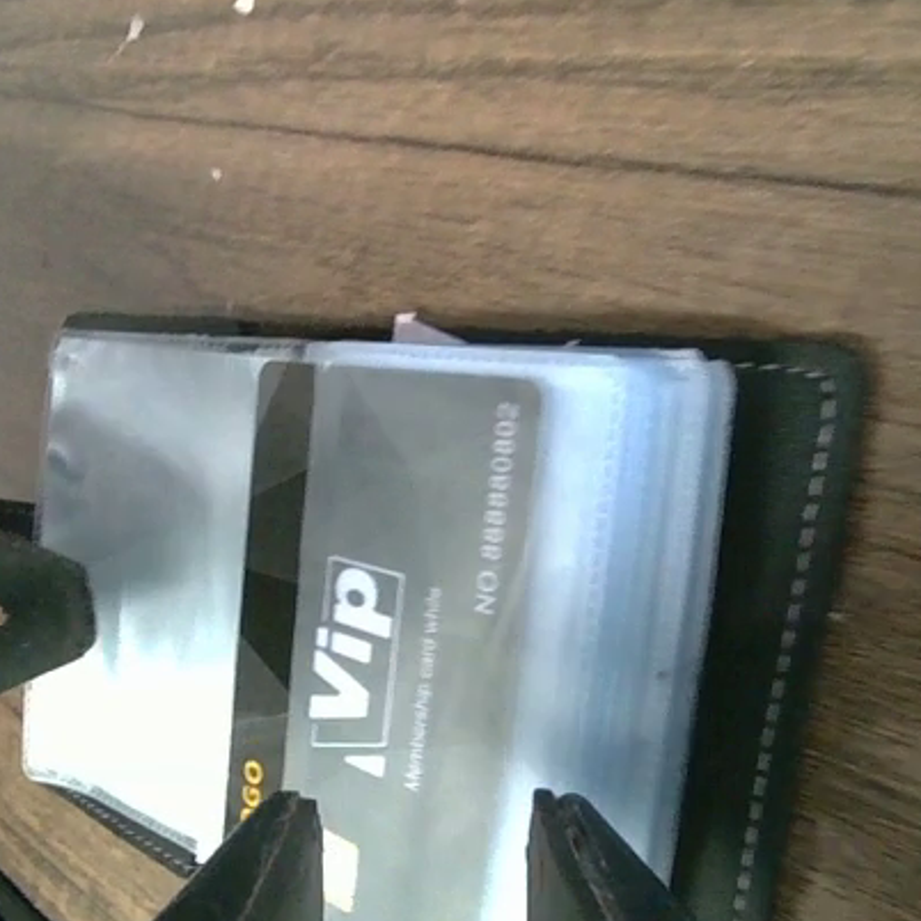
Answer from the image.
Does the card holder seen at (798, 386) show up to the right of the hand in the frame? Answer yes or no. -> Yes.
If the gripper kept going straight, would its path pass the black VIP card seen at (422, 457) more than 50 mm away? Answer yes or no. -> No.
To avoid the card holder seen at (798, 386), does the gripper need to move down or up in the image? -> Down.
